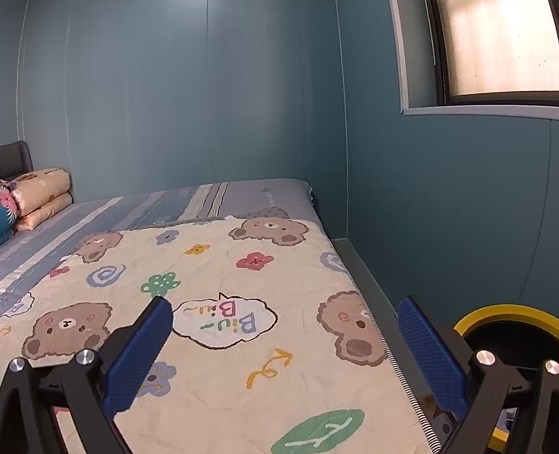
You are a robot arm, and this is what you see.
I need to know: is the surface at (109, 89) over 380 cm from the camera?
nope

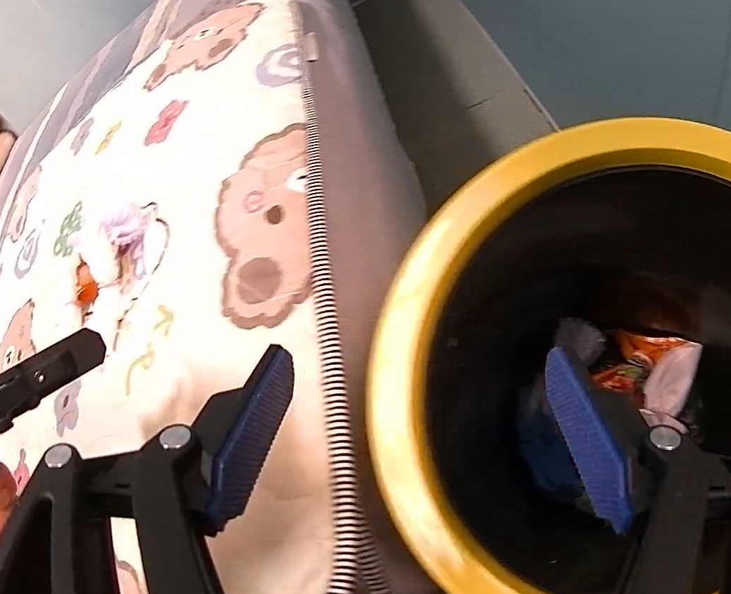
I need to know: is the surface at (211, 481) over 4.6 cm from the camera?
yep

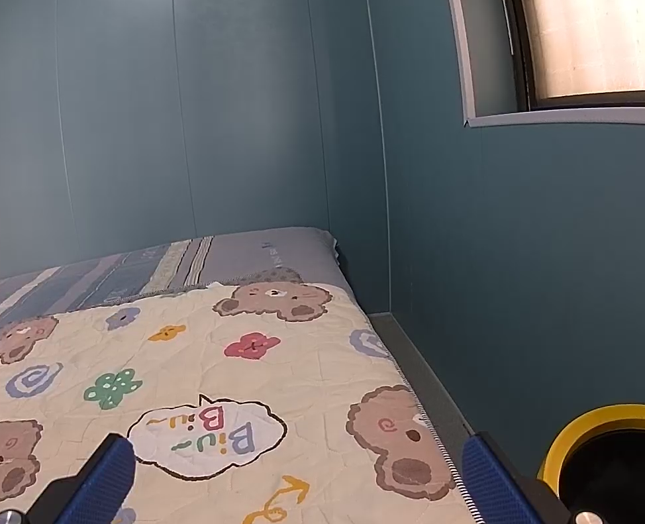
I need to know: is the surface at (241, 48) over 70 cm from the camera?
yep

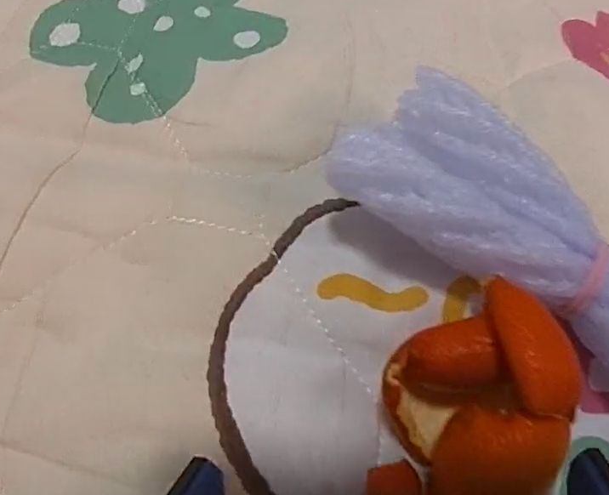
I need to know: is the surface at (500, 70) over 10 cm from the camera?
yep

